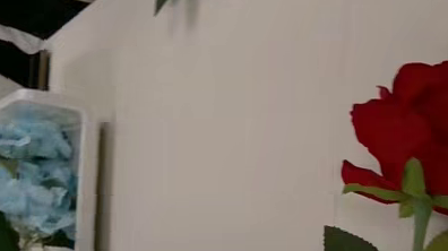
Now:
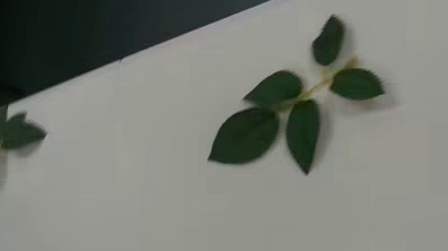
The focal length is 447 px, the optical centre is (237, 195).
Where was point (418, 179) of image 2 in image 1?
out of view
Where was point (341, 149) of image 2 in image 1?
out of view
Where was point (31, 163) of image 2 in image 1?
out of view
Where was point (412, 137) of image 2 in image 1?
out of view
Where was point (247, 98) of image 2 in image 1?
out of view
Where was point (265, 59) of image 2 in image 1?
out of view
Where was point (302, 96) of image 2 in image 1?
out of view
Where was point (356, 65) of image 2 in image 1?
out of view
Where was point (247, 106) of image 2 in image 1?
out of view
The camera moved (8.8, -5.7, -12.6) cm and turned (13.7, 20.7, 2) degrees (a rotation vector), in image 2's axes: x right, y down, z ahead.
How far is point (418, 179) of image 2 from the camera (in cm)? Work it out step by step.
Match in image 1: out of view, so can't triangulate
Depth ≈ 30.5 cm
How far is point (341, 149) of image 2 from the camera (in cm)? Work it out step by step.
Match in image 1: out of view, so can't triangulate
Depth ≈ 33.9 cm
